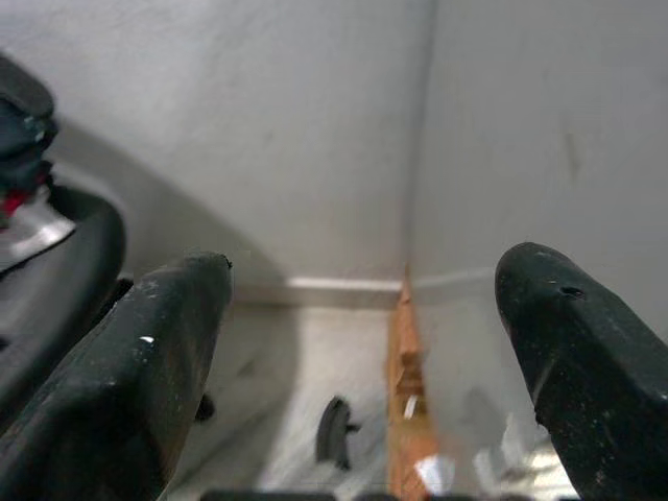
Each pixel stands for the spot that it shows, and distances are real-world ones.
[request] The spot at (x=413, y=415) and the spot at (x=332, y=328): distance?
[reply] About 249 mm.
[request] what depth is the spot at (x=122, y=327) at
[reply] About 64 mm.
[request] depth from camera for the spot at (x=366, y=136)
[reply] About 616 mm.
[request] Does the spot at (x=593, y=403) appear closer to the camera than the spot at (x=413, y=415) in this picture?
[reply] Yes.
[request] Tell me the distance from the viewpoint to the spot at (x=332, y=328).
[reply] About 925 mm.
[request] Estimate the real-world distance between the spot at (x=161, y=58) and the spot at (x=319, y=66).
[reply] About 206 mm.
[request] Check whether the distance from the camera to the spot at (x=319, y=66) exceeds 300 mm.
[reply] Yes.
